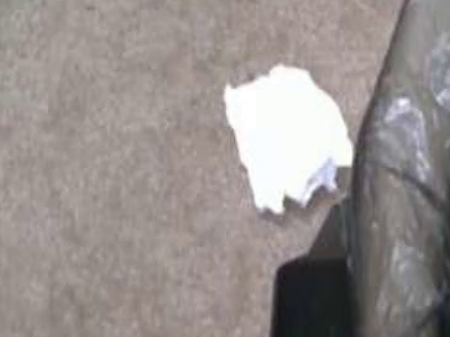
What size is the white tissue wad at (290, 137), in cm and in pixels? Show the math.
Actual size ≈ 10.6 cm
Edge pixels: (269, 73), (310, 196)
Size in the image = √((310 - 269)² + (196 - 73)²) = 130 px
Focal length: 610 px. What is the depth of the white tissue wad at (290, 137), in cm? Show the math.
Distance from the camera = focal length · actual size / size in the image = 610 · 10.6 / 130 = 49.7 cm
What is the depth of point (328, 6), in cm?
59.7
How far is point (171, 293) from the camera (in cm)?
46.4
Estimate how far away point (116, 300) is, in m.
0.46
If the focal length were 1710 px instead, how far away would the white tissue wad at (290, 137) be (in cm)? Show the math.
Distance from the camera = focal length · actual size / size in the image = 1710 · 10.6 / 130 = 139.4 cm
